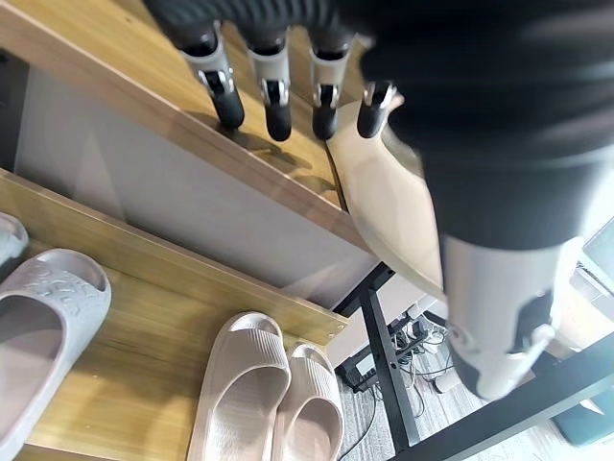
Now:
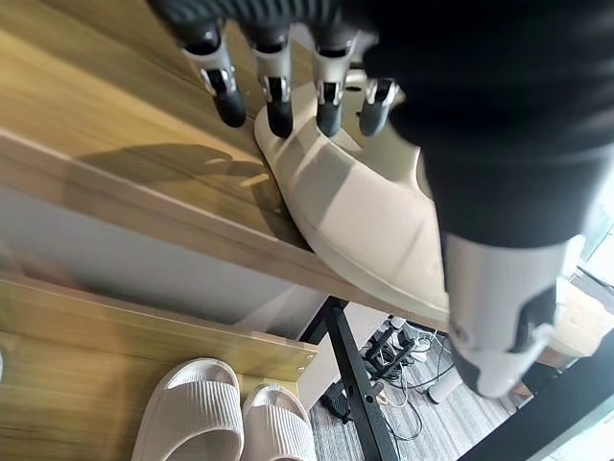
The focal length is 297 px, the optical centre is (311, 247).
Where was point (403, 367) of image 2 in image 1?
[414, 354]
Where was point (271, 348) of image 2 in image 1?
[309, 313]
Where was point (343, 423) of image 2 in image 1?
[354, 392]
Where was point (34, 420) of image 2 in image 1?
[130, 338]
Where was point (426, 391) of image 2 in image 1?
[432, 380]
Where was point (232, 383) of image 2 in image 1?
[278, 335]
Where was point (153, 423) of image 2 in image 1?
[223, 353]
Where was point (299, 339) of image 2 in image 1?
[333, 310]
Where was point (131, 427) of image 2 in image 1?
[201, 355]
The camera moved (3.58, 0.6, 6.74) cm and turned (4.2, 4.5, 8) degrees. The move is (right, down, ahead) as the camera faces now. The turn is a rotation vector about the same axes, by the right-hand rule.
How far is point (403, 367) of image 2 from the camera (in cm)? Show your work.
Match in image 1: (414, 354)
Lens distortion: small
Corrected for the turn = (414, 354) rotated by (-4.2, -4.5, -8) degrees = (406, 362)
Parallax in y = 362 - 367 = -5 px, too small to triangulate
Depth by eye ~ 142.0 cm
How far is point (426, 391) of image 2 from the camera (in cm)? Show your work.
Match in image 1: (432, 380)
Lens distortion: small
Corrected for the turn = (432, 380) rotated by (-4.2, -4.5, -8) degrees = (428, 385)
Parallax in y = 385 - 391 = -6 px, too small to triangulate
Depth by eye ~ 136.9 cm
